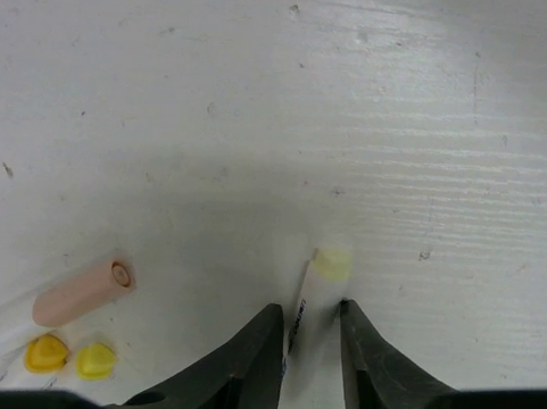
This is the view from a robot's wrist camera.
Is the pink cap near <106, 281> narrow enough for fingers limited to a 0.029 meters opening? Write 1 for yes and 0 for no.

1

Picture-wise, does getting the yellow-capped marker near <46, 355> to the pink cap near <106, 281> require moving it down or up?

Up

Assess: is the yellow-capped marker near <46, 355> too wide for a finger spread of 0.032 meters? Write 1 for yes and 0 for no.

0

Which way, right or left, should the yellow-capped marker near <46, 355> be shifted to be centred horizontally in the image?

Right

